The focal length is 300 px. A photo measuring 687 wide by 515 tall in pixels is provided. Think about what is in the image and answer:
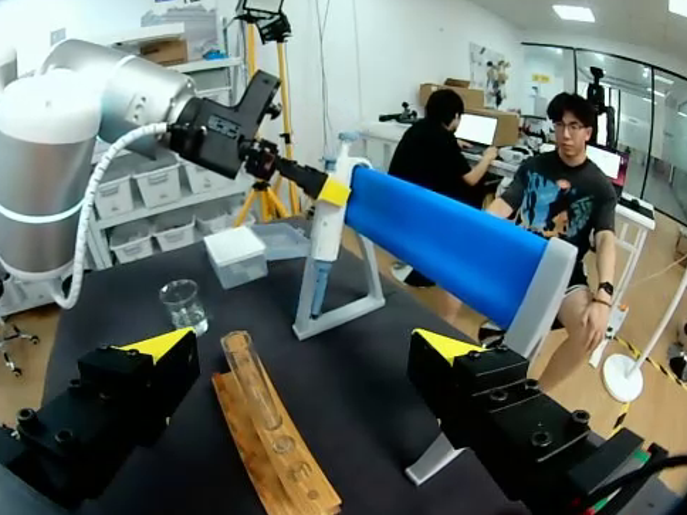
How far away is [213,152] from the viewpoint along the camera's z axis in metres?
0.249

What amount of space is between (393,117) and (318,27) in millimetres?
1061

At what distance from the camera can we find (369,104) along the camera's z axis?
2695 millimetres

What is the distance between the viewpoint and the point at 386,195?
0.287m

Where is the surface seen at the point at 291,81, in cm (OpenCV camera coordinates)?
(-40.4, -147.0, 217.4)

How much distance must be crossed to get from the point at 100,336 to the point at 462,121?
2343mm

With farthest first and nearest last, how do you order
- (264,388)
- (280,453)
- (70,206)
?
(264,388) → (280,453) → (70,206)

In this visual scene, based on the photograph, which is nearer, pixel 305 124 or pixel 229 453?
pixel 229 453

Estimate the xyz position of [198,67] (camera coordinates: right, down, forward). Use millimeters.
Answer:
(-825, -1103, 1335)

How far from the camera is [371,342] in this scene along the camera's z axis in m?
0.453

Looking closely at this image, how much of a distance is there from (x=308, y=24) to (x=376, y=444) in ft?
9.183

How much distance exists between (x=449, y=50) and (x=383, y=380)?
3.976 meters

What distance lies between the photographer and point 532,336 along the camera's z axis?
166 mm

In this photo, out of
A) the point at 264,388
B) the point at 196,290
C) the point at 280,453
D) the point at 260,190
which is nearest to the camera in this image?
the point at 280,453

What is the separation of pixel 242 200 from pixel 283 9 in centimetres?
168.6

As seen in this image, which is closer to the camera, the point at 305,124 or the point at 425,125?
the point at 425,125

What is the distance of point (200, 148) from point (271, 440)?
0.283m

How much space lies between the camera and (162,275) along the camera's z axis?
59.3cm

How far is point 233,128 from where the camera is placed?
24.5cm

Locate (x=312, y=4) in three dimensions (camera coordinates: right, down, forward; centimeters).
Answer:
(-18.9, -218.3, 191.6)

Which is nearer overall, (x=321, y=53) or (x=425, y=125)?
(x=425, y=125)

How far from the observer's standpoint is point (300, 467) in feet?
0.696

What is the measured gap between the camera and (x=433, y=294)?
1.773 m
